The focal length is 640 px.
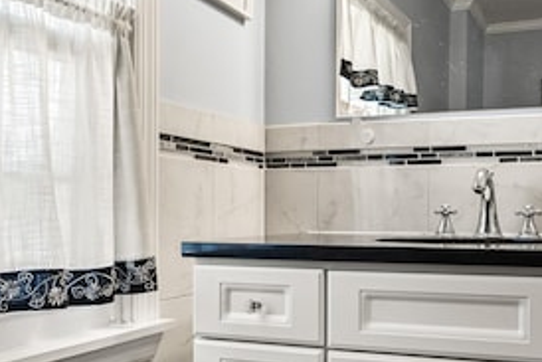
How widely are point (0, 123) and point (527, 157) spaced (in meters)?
1.24

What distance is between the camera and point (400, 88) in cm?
188

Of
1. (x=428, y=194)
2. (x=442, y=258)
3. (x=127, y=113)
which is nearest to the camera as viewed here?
(x=442, y=258)

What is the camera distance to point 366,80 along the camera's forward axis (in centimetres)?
194

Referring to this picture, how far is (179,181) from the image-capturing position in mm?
1668

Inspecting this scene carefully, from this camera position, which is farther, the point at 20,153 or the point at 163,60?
the point at 163,60

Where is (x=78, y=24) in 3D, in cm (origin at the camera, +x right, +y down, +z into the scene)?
(-36, -30, 137)

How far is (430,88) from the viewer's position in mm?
1835

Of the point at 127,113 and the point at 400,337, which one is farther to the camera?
the point at 127,113

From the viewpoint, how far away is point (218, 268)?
1351 mm

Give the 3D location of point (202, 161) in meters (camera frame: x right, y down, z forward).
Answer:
(-0.17, -0.05, 1.77)

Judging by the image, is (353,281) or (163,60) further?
(163,60)

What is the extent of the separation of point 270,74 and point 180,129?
0.51m

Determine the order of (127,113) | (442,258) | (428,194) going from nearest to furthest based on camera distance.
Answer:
(442,258), (127,113), (428,194)

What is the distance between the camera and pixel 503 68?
5.71ft

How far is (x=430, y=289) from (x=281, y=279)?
30cm

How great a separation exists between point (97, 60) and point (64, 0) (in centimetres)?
12

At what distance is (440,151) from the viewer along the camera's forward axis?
70.9 inches

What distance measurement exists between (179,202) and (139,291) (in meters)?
0.31

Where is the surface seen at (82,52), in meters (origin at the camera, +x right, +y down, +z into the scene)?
(-0.35, -0.25, 1.37)

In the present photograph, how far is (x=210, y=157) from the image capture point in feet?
5.92

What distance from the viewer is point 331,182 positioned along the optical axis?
1955 millimetres

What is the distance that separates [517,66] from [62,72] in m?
1.15
